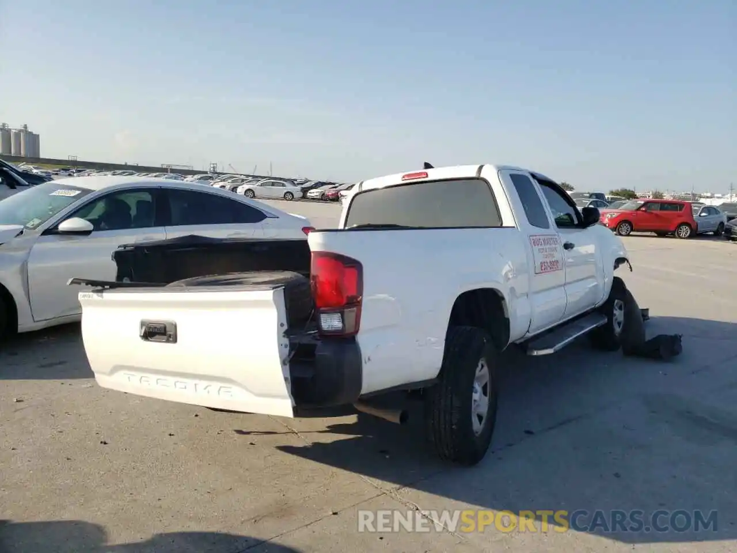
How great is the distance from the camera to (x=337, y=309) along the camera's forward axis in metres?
3.09

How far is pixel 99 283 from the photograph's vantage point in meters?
3.70

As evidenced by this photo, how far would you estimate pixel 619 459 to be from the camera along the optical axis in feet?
13.1

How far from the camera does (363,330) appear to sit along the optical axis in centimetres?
312

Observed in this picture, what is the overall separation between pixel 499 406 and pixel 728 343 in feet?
12.8

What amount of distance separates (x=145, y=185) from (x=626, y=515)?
19.0ft

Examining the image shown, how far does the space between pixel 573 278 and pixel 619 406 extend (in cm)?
125

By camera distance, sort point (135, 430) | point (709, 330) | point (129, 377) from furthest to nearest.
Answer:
point (709, 330)
point (135, 430)
point (129, 377)

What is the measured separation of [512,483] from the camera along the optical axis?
11.9 ft

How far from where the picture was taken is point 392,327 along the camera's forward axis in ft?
10.7

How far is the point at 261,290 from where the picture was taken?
9.67 feet

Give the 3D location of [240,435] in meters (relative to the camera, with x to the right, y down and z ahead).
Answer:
(-0.89, 1.11, 4.26)

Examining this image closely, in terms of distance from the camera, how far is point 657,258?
16.9 metres

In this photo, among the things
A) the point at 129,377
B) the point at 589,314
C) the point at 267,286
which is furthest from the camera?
the point at 589,314

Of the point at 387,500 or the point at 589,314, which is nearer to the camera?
the point at 387,500

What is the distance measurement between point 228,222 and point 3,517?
4.71m

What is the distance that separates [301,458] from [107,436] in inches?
54.0

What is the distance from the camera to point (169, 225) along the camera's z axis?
22.9 feet

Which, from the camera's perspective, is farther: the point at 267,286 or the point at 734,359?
the point at 734,359

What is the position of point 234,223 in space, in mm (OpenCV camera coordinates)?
(-1638, -645, 7469)

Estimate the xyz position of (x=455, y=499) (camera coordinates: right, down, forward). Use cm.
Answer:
(49, 126, 344)

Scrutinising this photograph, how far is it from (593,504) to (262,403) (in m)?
1.93

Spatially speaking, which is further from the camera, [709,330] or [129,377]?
[709,330]
